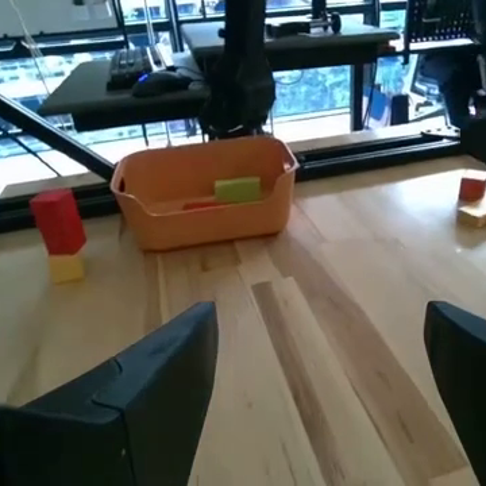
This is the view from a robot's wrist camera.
Q1. What is the projected distance from the fingertips to the yellow block near (65, 263) along the approach direction? Report lengths in mm. Tell me briefly.
A1. The gripper's remaining advance to be level with the yellow block near (65, 263) is 318 mm.

Q2. left or right of the jaws: the yellow block near (65, 263)
Tell me briefly.
A2. The lateral correction needed for the yellow block near (65, 263) is to the left.

